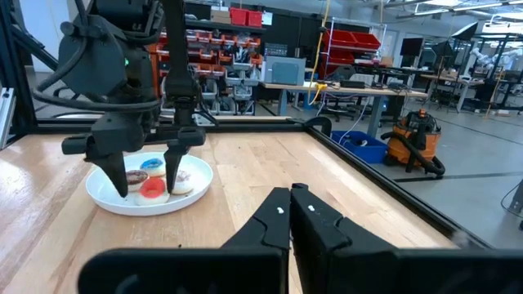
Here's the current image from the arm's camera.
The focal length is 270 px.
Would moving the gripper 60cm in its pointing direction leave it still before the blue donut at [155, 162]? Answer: No
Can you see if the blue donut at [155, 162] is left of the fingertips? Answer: Yes
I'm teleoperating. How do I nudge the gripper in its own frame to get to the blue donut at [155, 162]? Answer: Left 20.9cm, then down 14.0cm, then forward 34.5cm
